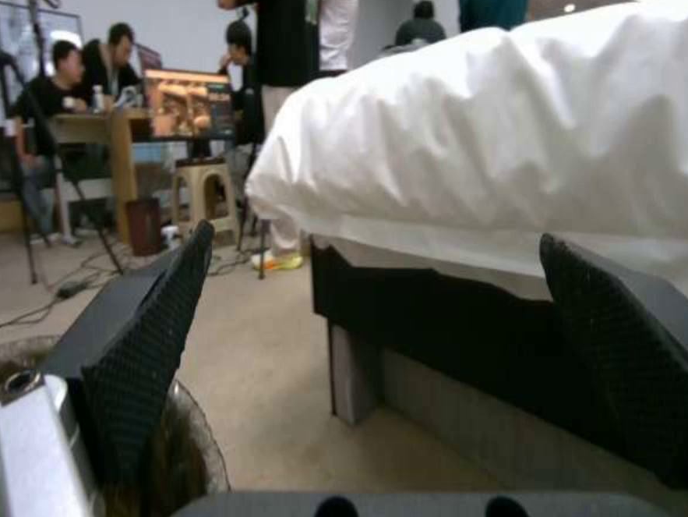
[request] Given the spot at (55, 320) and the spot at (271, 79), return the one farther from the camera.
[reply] The spot at (271, 79)
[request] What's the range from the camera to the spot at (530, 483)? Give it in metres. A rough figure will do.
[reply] 0.6 meters
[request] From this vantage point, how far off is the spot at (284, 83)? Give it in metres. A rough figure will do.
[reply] 1.7 meters
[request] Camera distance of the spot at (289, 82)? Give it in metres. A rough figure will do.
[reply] 1.7 meters
